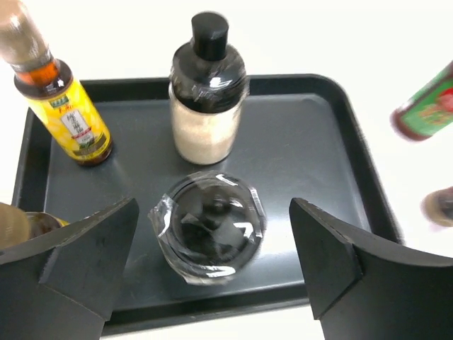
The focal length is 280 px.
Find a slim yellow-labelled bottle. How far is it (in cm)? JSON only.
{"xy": [57, 98], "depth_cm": 19.1}
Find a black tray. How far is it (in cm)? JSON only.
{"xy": [299, 145], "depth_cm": 31.0}
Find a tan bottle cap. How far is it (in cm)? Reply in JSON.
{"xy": [15, 224], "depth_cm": 11.6}
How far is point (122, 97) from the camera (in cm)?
30.4
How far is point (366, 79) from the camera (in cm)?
36.3
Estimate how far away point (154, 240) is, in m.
0.255
